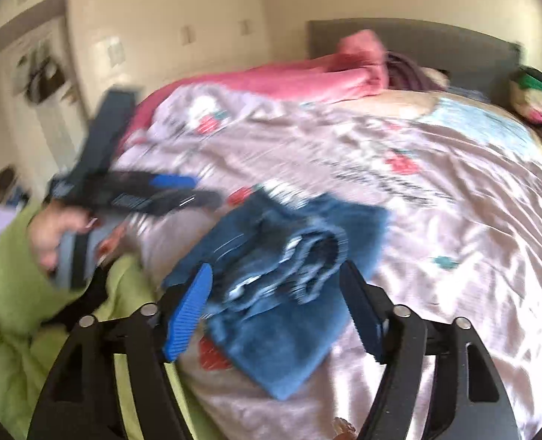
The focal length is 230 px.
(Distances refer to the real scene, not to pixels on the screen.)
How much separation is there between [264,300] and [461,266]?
0.753 feet

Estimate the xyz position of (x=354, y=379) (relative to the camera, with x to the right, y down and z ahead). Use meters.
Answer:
(0.069, 0.135, 0.151)

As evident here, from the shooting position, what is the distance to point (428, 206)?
0.963 ft

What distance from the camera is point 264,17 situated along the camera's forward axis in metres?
2.103

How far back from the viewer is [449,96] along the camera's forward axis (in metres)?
0.966

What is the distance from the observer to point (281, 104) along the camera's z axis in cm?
68.9

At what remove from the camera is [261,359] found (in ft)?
0.577

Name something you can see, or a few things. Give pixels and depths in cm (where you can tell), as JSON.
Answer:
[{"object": "green sleeve", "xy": [8, 288]}, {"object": "pants", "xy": [285, 344], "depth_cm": 18.4}]

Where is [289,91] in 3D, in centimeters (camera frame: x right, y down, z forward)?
(7.0, -48.9, 78.3)

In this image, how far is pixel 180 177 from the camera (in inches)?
11.05

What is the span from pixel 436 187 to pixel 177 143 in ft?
2.189

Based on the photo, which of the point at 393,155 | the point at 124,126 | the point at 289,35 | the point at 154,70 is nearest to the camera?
the point at 124,126

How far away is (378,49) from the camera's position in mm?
990

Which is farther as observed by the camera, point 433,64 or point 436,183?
point 433,64

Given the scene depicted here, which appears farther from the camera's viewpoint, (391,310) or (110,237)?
(110,237)

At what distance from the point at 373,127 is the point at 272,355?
0.583m

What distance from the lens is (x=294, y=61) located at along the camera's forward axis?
7.590 feet

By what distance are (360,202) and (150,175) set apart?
0.288m
